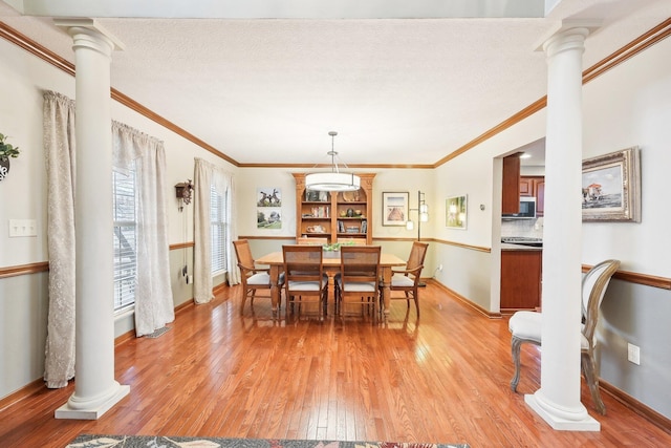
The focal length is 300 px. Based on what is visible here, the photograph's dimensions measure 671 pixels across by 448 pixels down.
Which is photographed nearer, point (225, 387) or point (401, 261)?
point (225, 387)

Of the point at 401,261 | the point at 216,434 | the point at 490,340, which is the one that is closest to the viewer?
the point at 216,434

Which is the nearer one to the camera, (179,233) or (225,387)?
(225,387)

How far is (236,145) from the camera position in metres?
4.82

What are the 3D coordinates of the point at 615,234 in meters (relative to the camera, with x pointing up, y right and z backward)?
(-0.07, 2.00, -2.16)

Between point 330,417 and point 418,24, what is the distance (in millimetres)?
2476

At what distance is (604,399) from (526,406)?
61 cm

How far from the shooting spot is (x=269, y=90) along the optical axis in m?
2.73

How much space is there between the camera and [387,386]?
2.25m

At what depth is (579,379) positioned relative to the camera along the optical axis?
183 centimetres

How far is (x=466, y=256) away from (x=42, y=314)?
485 centimetres

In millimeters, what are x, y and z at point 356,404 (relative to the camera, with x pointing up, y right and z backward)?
(-1213, 145, -2037)

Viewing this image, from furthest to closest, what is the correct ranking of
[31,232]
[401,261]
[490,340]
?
[401,261], [490,340], [31,232]

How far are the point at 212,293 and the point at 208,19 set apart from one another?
152 inches

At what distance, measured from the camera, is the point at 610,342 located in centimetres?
218

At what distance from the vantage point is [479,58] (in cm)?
218

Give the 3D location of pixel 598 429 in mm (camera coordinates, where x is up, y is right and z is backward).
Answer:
(-1214, 1551, -1788)

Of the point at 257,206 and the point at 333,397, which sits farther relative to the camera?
the point at 257,206

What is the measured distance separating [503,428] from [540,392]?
0.40 meters

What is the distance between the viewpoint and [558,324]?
73.0 inches

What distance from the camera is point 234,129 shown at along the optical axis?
13.1ft

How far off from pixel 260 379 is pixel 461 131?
3.70 meters

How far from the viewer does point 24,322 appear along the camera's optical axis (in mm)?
2061
